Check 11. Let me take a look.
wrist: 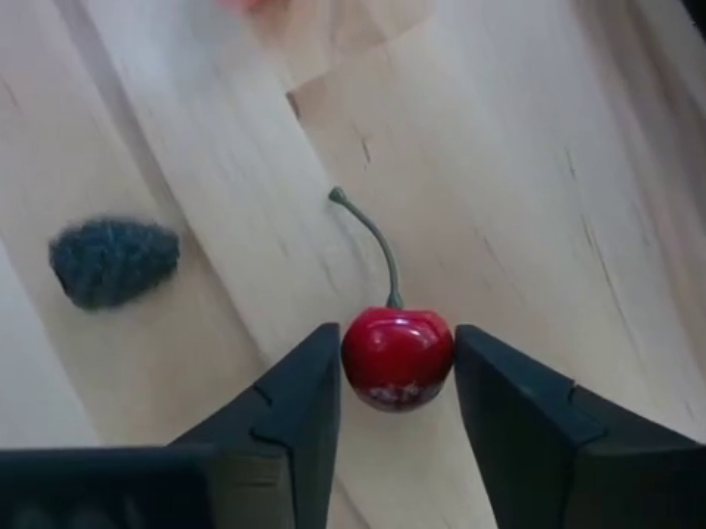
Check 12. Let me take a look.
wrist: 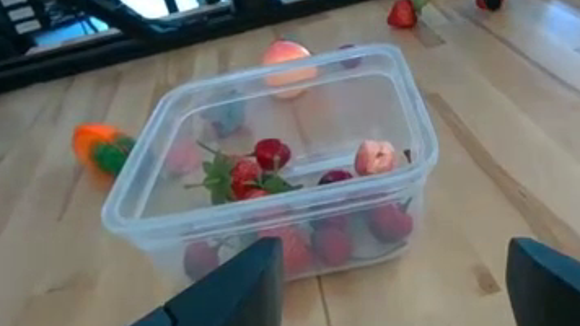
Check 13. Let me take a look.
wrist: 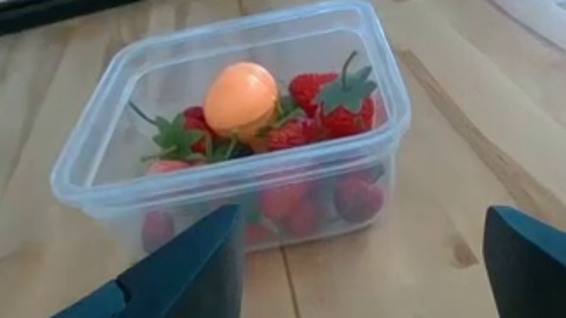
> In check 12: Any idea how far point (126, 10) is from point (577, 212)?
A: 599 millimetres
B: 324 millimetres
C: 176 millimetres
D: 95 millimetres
A
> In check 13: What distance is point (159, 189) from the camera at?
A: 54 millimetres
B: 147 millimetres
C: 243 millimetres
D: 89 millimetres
C
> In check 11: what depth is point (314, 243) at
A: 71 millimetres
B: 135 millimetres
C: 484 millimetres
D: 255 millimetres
B
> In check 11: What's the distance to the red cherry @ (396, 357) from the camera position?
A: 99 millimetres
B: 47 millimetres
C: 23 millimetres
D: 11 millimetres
A
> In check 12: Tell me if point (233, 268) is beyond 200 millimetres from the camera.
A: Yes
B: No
B
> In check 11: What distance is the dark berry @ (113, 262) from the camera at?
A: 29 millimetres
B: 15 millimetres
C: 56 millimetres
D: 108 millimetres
D
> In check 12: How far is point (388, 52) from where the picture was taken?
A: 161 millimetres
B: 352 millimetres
B
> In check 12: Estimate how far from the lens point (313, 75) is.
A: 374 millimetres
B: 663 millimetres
A
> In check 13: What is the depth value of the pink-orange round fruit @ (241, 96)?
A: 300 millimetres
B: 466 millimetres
A
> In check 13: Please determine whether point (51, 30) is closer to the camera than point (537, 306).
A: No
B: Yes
A
